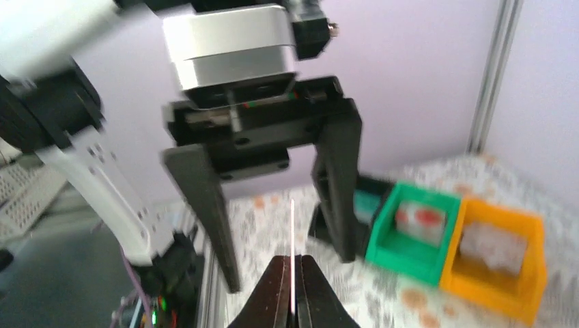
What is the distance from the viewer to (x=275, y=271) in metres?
0.078

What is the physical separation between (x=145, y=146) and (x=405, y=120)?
64.3cm

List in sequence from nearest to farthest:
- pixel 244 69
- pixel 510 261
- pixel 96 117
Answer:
1. pixel 244 69
2. pixel 96 117
3. pixel 510 261

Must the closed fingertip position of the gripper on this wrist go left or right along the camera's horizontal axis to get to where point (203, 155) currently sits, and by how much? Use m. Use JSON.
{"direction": "left", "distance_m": 0.044}

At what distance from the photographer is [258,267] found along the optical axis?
57.2 centimetres

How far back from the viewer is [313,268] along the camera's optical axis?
0.079 meters

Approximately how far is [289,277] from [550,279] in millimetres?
607

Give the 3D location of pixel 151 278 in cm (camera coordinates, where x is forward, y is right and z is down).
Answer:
(43.3, -20.8, 16.6)

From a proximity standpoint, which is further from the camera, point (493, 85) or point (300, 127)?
point (493, 85)

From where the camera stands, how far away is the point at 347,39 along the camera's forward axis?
24.43 inches

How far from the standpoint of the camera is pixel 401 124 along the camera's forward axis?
753mm

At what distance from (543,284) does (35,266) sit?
94.5 centimetres

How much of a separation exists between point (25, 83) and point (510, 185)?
2.878 feet

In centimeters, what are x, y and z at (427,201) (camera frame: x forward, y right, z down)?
(58.8, 27.4, 7.1)

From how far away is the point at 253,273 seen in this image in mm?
562

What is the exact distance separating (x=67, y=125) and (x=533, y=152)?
861 millimetres

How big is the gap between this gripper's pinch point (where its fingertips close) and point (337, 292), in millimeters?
460

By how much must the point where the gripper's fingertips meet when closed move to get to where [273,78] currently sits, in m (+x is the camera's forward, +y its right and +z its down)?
(0.006, -0.008, -0.064)

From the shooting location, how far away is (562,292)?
1.505 ft

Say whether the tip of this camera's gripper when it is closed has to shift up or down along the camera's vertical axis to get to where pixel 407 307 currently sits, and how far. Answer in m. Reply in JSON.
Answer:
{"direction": "down", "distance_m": 0.193}

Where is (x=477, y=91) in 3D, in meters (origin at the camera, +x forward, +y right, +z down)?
(0.730, 0.470, -0.189)

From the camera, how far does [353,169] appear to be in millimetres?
157

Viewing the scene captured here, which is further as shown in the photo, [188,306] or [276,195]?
[276,195]

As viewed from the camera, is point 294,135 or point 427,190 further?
point 427,190

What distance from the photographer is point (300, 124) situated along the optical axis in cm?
15.6

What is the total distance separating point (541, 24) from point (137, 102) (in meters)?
0.841

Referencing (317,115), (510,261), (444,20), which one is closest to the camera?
(317,115)
